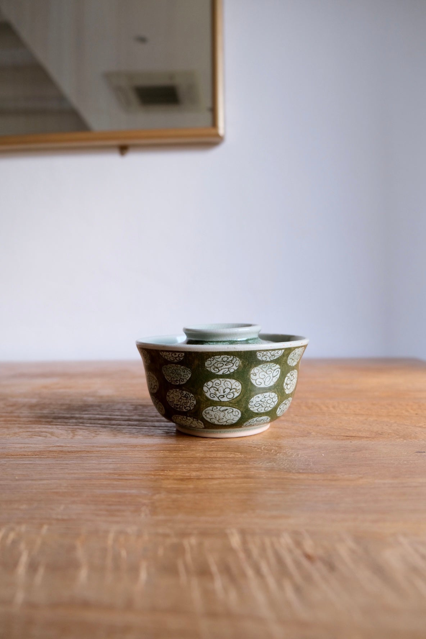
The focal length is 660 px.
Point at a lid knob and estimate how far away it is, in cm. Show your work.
Location: (221, 332)
Endpoints: (184, 332), (258, 331)
Apparent span = √((258 − 184)² + (332 − 331)²) = 74 px
Actual span ≈ 5.1 cm
Depth = focal length × actual span / apparent span = 660 × 5.1 / 74 = 45.5 cm
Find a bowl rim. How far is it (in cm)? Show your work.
Location: (221, 347)
Endpoints: (136, 344), (308, 340)
Apparent span = √((308 − 136)² + (344 − 340)²) = 172 px
Actual span ≈ 11.5 cm
Depth = focal length × actual span / apparent span = 660 × 11.5 / 172 = 44.1 cm
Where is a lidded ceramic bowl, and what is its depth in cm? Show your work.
Location: (221, 377)
Endpoints: (146, 379), (297, 376)
Apparent span = √((297 − 146)² + (379 − 376)²) = 151 px
Actual span ≈ 9.9 cm
Depth = focal length × actual span / apparent span = 660 × 9.9 / 151 = 43.3 cm
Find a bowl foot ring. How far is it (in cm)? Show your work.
Location: (223, 432)
Endpoints: (176, 429), (268, 427)
Apparent span = √((268 − 176)² + (429 − 427)²) = 92 px
Actual span ≈ 6.2 cm
Depth = focal length × actual span / apparent span = 660 × 6.2 / 92 = 44.5 cm
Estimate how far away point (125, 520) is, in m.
0.33
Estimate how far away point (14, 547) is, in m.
0.31
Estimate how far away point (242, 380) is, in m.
0.43
